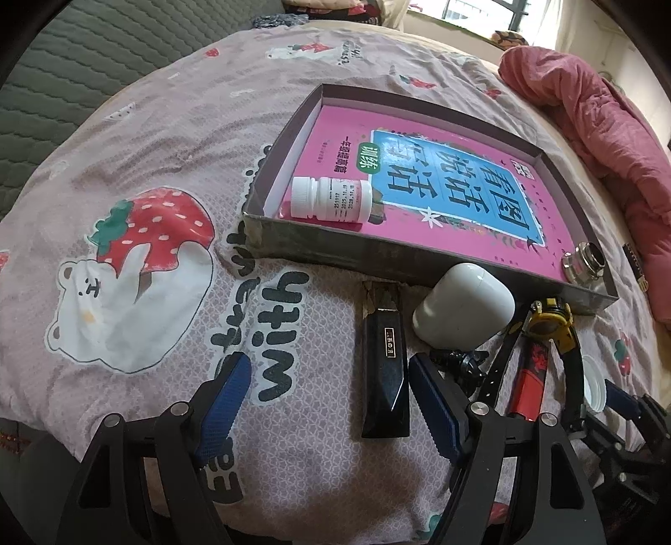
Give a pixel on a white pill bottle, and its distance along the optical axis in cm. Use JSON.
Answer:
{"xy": [331, 199], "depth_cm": 14.0}

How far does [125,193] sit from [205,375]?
18.4 cm

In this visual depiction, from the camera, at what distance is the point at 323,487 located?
9.8 centimetres

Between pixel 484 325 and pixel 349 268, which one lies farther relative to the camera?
pixel 349 268

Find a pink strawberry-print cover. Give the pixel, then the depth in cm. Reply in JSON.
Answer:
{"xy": [147, 235], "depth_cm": 14.3}

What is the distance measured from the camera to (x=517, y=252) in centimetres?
16.4

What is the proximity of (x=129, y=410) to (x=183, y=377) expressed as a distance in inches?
1.93

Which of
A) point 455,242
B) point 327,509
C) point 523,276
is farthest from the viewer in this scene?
point 455,242

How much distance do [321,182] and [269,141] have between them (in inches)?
4.43

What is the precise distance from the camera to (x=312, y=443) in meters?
0.107

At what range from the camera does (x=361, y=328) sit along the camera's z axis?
5.33 inches

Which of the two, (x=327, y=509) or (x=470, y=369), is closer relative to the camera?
(x=327, y=509)

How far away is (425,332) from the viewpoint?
134 millimetres

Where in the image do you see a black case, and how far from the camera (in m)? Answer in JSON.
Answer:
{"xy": [386, 369], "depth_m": 0.115}

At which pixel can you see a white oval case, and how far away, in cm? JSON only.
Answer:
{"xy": [464, 306], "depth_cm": 11.4}

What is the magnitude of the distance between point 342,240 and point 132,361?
136 mm

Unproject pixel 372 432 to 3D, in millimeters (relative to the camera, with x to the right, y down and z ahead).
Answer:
(19, 66, 104)

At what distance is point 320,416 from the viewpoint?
113 mm

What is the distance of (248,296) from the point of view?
5.31 inches

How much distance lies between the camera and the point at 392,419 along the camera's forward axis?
106 mm

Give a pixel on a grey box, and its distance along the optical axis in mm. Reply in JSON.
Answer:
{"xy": [319, 247], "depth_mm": 132}

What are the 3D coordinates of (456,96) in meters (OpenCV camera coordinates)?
(0.229, -0.351, 0.336)

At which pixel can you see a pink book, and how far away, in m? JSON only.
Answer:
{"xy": [440, 176], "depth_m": 0.196}
